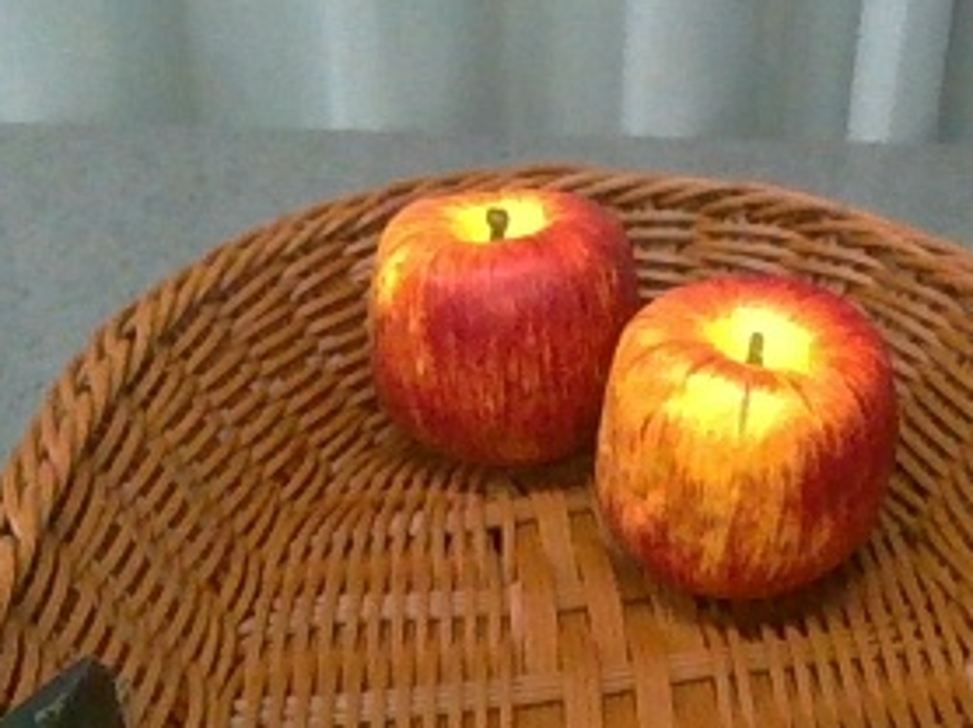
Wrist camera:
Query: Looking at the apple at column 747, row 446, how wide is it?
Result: 0.063 m
